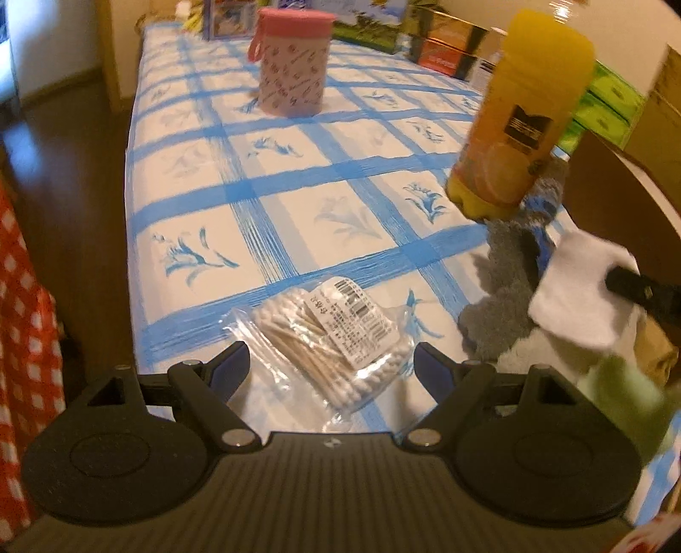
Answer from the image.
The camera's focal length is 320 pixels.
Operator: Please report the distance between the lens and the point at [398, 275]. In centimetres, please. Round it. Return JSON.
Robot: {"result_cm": 24}
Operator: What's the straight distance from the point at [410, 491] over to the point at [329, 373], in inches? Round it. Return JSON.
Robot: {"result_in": 5}
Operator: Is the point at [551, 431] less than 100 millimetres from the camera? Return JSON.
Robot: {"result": true}
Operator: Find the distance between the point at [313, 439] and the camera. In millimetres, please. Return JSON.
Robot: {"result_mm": 60}
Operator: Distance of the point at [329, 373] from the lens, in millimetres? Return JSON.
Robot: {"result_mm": 165}
